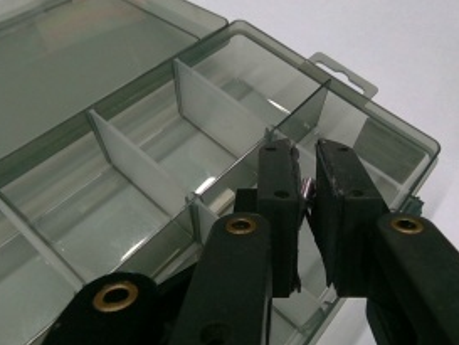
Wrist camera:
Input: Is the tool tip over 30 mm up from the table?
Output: yes
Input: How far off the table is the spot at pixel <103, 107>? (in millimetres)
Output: It's 39 mm up.
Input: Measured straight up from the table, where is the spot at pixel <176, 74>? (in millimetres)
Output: It's 36 mm up.
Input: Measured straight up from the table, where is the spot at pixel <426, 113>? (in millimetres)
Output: Its height is 0 mm.
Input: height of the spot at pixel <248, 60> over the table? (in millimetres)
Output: Its height is 23 mm.
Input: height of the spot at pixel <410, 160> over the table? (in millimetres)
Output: Its height is 29 mm.
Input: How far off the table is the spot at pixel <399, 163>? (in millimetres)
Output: Its height is 22 mm.
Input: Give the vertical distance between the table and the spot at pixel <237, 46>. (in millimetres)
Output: Its height is 30 mm.
